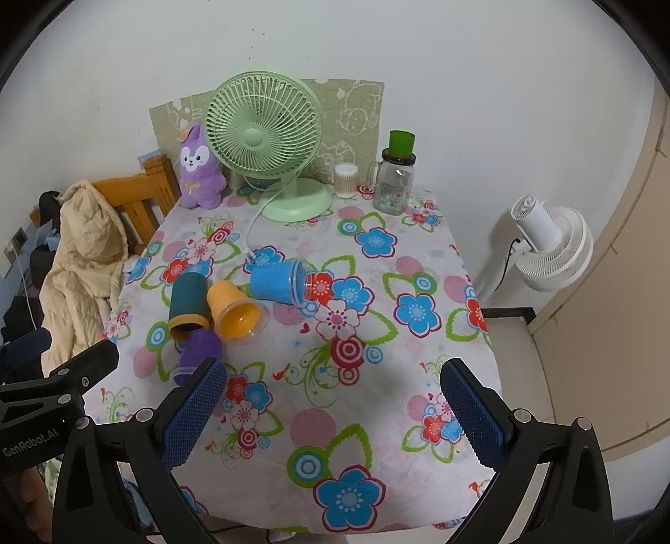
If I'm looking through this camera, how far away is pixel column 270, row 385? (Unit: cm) 32.7 cm
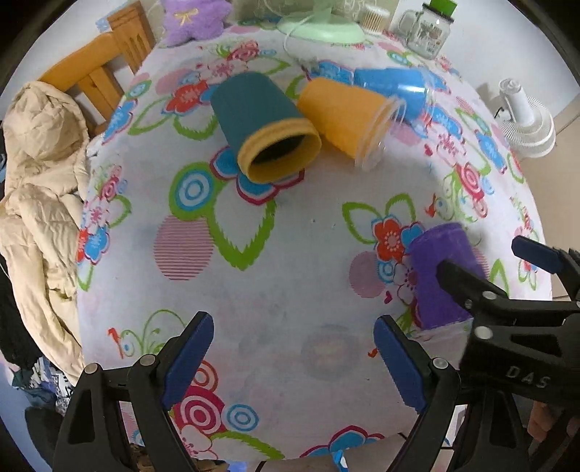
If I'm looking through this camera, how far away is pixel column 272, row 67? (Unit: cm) 22.7 cm
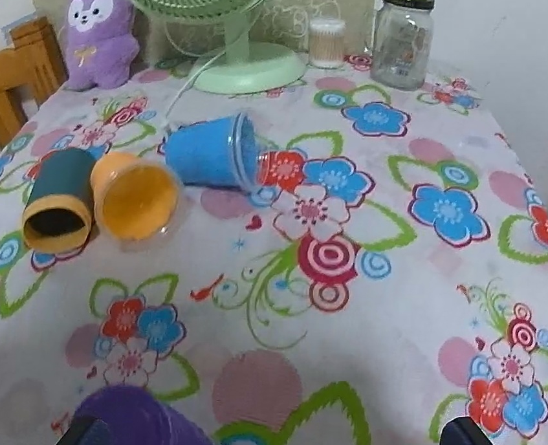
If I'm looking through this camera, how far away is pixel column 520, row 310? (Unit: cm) 27.2 cm
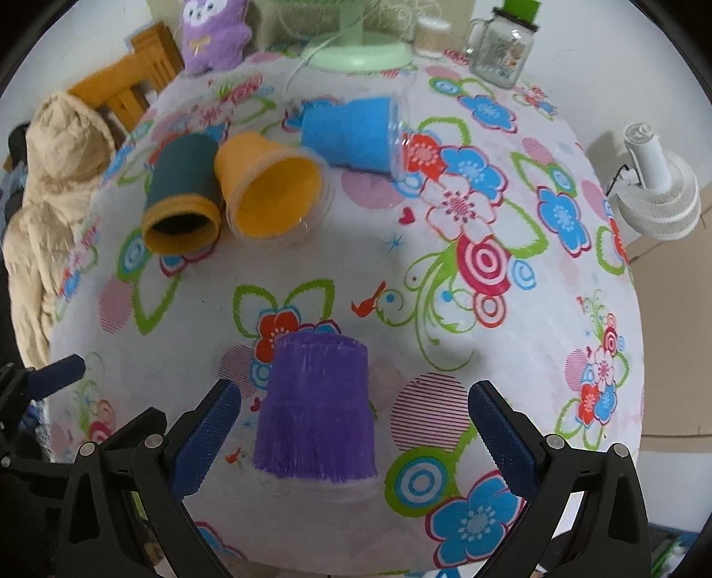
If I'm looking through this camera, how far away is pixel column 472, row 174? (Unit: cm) 22.5 cm
